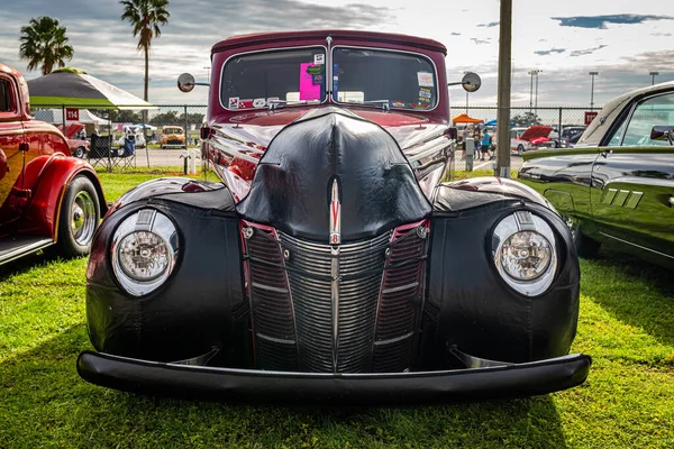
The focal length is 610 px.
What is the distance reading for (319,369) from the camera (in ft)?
7.76

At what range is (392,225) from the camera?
231cm

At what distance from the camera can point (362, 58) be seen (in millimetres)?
3891

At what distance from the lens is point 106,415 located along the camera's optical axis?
2.73 meters

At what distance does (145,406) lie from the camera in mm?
2787

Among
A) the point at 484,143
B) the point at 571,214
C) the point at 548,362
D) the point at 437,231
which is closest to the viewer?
the point at 548,362

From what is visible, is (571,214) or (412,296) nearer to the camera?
(412,296)

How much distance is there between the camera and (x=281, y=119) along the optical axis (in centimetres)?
335

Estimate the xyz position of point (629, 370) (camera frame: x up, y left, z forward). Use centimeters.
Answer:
(-79, -158, 328)

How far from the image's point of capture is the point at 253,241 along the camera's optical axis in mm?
2379

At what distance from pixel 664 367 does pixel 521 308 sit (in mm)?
1506

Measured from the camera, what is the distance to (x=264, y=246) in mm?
2346

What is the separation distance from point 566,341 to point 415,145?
1.19 metres

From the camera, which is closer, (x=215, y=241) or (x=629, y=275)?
(x=215, y=241)

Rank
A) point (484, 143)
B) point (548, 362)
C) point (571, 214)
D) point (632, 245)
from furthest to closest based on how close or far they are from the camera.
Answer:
point (484, 143), point (571, 214), point (632, 245), point (548, 362)

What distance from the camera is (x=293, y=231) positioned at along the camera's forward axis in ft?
7.39

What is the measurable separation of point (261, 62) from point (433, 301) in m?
2.26

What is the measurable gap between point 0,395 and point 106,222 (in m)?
1.16

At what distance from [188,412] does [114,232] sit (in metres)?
0.89

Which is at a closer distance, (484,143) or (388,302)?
(388,302)

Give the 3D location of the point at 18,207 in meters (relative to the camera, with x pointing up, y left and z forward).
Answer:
(0.15, 2.77, 5.30)

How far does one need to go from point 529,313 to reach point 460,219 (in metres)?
0.47

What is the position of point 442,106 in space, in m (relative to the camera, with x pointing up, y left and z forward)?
(0.80, -0.71, 4.09)
